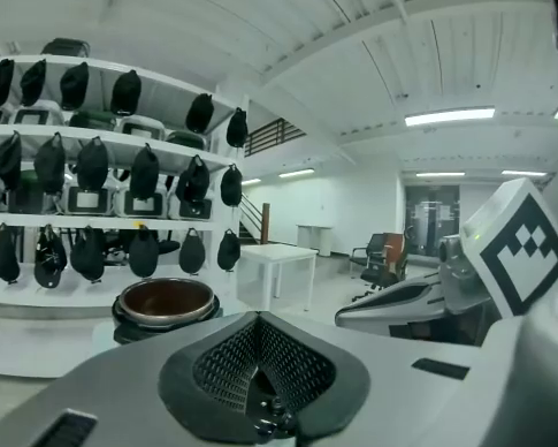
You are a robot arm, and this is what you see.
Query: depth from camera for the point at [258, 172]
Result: 559.5 cm from the camera.
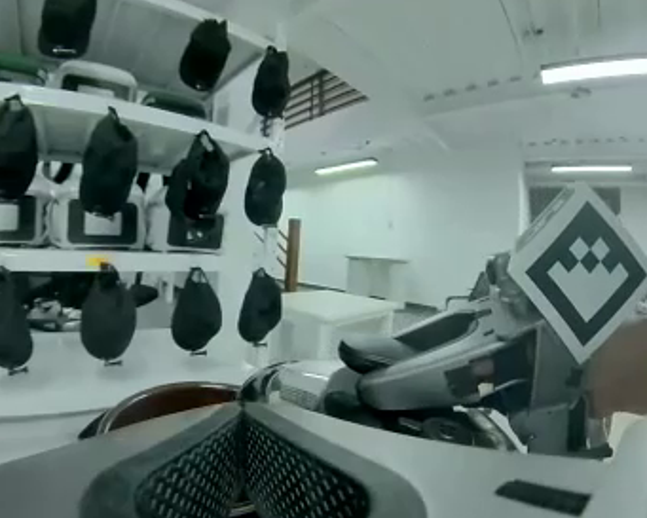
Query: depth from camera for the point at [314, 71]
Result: 393.4 cm from the camera.
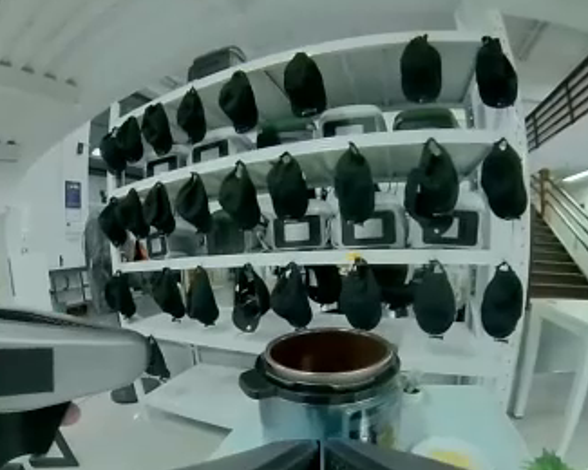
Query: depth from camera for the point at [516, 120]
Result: 78.0 cm from the camera.
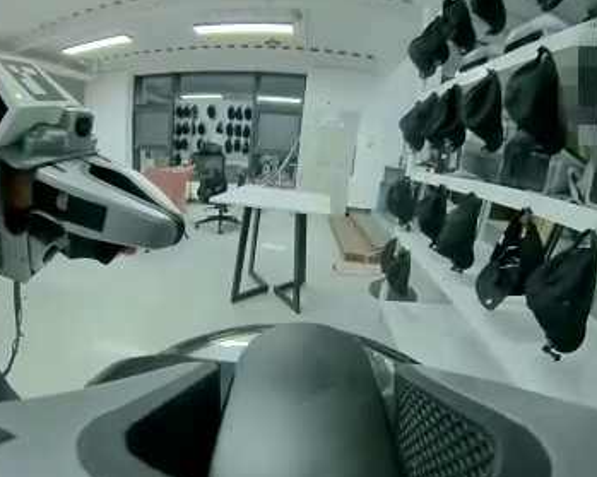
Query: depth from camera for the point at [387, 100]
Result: 400.1 cm from the camera.
